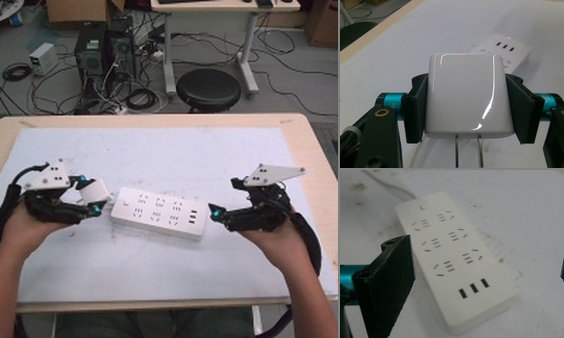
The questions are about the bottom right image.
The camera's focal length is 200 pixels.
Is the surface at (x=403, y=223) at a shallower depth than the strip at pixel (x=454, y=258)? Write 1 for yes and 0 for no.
0
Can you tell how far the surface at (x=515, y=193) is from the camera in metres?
approximately 0.372 meters
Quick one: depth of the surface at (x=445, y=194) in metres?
approximately 0.334 meters
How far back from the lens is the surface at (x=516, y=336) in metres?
approximately 0.215 meters
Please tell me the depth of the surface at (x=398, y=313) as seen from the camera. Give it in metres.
approximately 0.095 meters
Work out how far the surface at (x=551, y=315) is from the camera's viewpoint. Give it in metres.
approximately 0.226 meters
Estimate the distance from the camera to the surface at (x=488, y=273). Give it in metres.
approximately 0.234 meters
